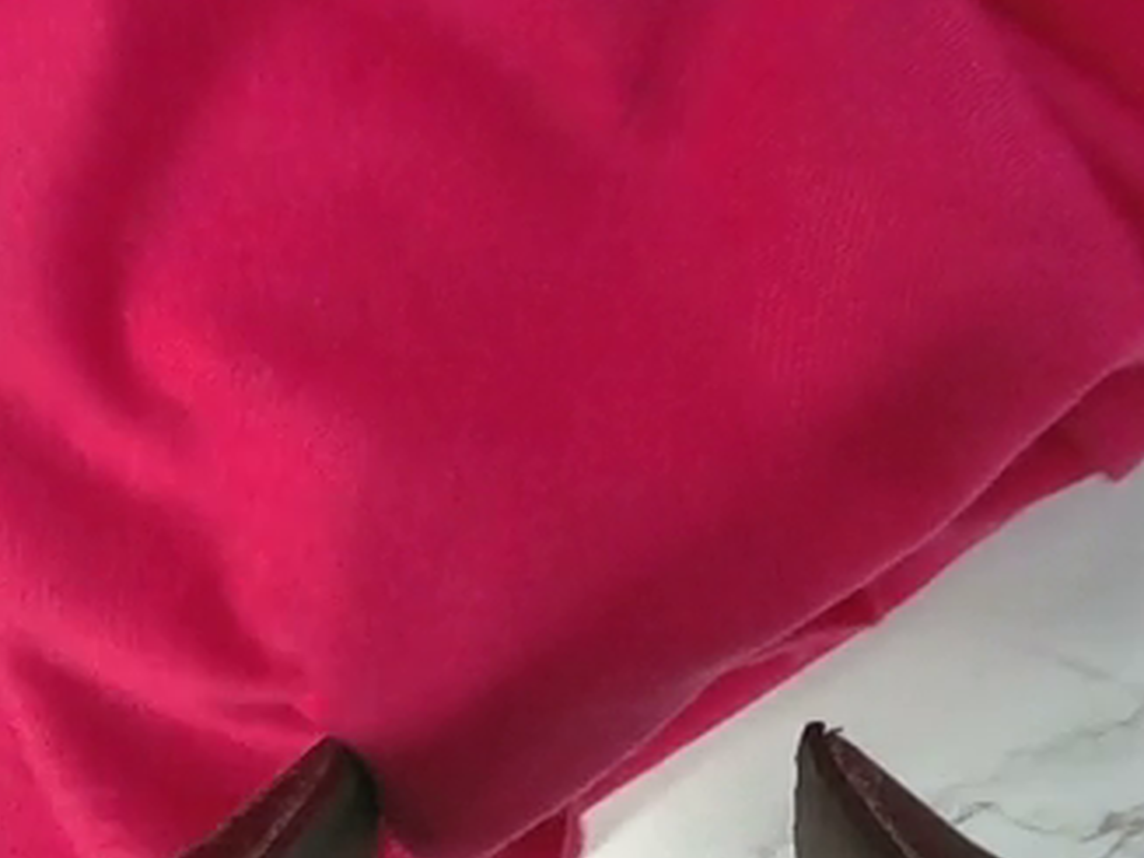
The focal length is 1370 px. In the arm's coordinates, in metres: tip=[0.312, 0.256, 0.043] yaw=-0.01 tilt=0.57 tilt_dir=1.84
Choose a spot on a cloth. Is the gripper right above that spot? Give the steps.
Cloth: pixel (183, 260)
Where the gripper would land: (584, 772)
Gap right in the image ≈ -0.036 m
Gap up in the image ≈ 0.056 m
Image right, in the arm's axes = (cos(yaw), sin(yaw)) = (cos(-0.01), sin(-0.01)) = (1.000, -0.010)
Image up, in the arm's axes = (-sin(yaw), cos(yaw)) = (0.010, 1.000)
Move = gap right · image right + gap up · image up = -0.036 · (1.000, -0.010) + 0.056 · (0.010, 1.000) = (-0.035, 0.056) m
Goal = tip + move = (0.312, 0.256) + (-0.035, 0.056) = (0.277, 0.312) m
Length of the move = √((-0.035)² + 0.056²) = 0.066 m
Lined up (within 0.02 m)? 0.066 ≥ 0.02, so no
